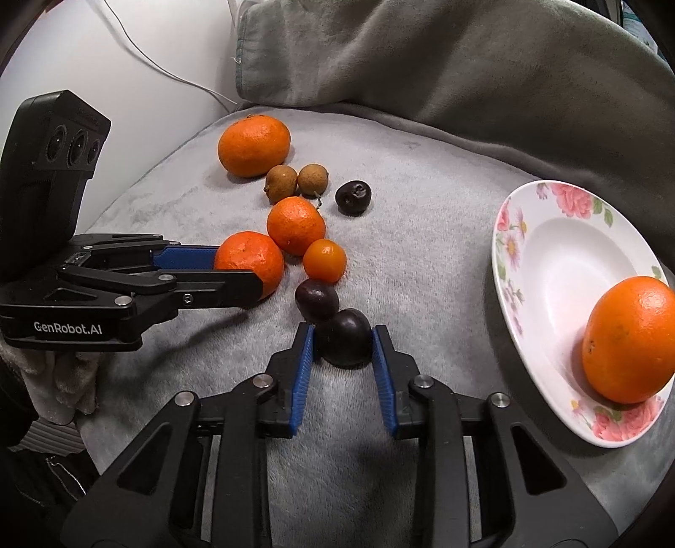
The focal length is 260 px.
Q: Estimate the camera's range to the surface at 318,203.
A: 7.6in
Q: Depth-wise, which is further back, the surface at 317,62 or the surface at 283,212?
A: the surface at 317,62
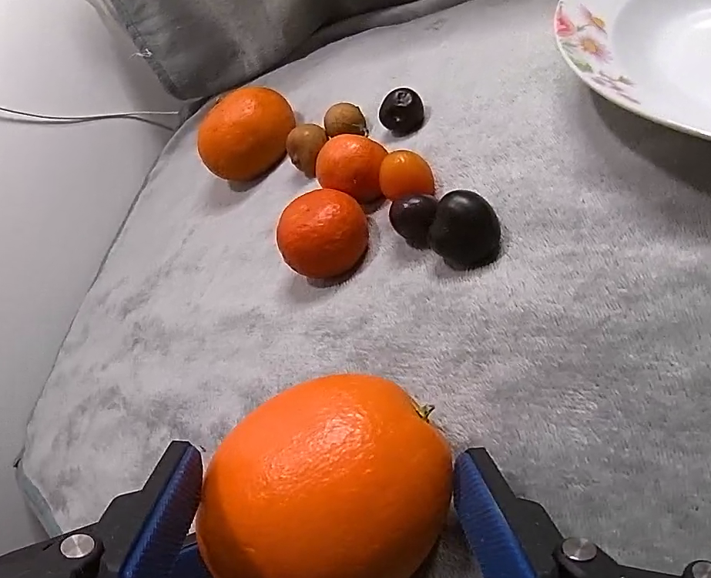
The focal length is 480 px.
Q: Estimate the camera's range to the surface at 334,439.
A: 4.2in
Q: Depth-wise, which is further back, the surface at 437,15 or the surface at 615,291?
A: the surface at 437,15
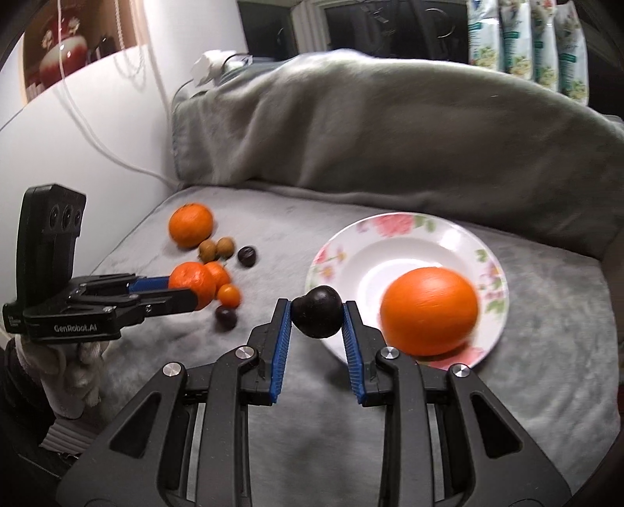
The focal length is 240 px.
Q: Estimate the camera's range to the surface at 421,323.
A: 5.3in
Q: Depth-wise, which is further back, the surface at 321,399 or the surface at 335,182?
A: the surface at 335,182
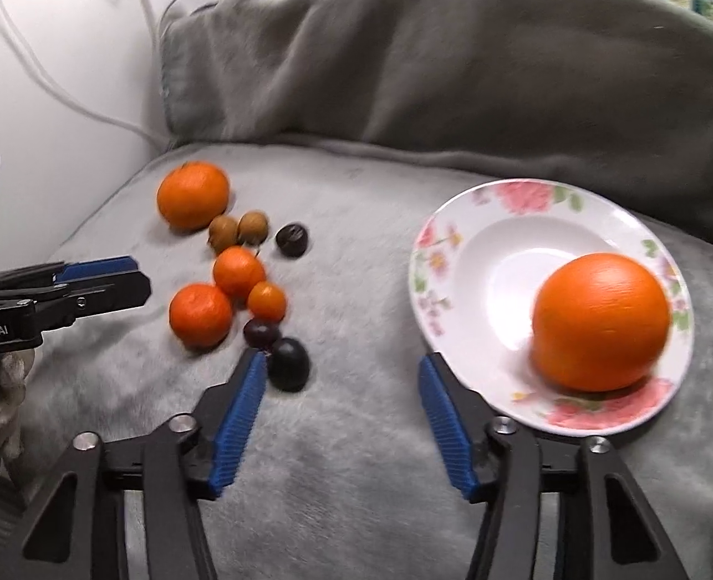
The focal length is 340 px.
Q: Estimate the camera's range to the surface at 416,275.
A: 7.1in
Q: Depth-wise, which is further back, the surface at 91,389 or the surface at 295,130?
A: the surface at 295,130
